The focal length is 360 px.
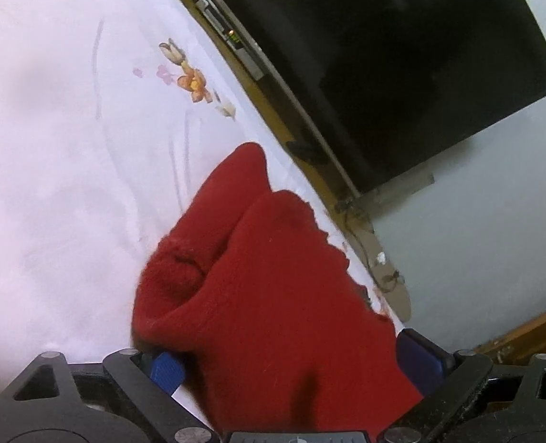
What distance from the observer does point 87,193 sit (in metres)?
0.148

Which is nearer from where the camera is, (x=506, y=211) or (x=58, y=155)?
(x=58, y=155)

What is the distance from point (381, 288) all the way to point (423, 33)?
666 mm

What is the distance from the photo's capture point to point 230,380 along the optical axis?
0.133 metres

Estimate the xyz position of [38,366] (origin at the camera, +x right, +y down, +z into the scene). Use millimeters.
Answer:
(-69, 40, 80)

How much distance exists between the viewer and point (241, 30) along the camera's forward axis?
2.522 ft

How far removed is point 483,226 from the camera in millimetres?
1133

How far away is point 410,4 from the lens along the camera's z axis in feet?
2.212

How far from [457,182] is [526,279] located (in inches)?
21.86

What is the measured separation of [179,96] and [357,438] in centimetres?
27.8

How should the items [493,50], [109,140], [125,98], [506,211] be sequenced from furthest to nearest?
[506,211], [493,50], [125,98], [109,140]

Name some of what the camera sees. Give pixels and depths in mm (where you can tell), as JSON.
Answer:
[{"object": "white flowered bed sheet", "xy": [36, 157], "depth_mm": 128}, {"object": "red knit garment", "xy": [279, 290]}]

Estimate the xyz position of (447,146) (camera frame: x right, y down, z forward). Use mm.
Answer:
(431, -194, 805)

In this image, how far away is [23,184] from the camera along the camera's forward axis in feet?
0.383

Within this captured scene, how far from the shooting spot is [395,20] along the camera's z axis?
2.296 feet

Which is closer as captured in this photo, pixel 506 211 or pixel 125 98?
pixel 125 98

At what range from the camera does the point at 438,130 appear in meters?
0.792

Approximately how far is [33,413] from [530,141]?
1350 mm
